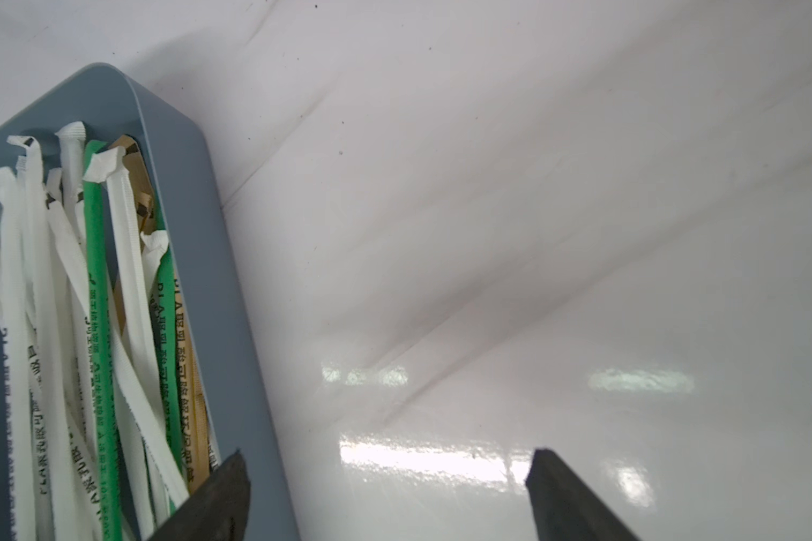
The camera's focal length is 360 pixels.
Question: Report the horizontal and vertical correction that brings the gripper in line with the box located at (230, 303). Use a full sentence.
Answer: To line the gripper up with the box located at (230, 303), it should move 7.7 cm to the left and 0.3 cm up.

Question: Robot, how far forward along the tool axis is the box located at (230, 303) from your fingertips? Use a full sentence.
Answer: Along the tool axis, the box located at (230, 303) sits beyond the tool tip by 8.6 cm.

